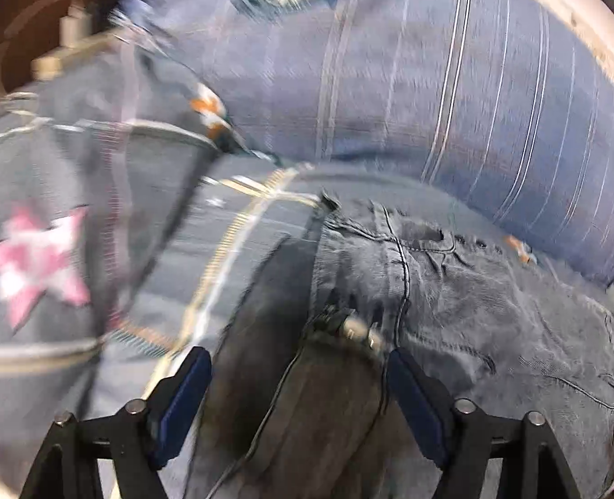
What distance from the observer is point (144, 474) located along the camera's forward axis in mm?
39

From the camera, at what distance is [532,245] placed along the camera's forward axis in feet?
1.287

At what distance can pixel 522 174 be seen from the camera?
0.320 metres

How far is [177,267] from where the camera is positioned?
22.1cm

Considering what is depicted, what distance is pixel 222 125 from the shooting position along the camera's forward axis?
320 millimetres

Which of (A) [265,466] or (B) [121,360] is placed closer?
(A) [265,466]

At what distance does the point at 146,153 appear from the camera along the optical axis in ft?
0.686

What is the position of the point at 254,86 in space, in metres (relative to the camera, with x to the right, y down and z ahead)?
(-0.063, -0.209, 0.304)

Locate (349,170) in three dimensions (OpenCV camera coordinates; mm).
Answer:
(55, -103, 344)

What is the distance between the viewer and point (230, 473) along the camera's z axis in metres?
0.107

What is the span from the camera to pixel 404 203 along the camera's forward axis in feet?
1.065

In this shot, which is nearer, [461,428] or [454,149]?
[461,428]

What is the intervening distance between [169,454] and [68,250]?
160mm

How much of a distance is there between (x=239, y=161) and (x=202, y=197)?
8.4cm

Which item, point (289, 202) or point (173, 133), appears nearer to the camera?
point (173, 133)

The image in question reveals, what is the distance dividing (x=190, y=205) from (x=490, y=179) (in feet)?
1.318

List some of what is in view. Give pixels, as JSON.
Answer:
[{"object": "pink star", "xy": [36, 262]}, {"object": "grey bedspread", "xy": [47, 221]}]
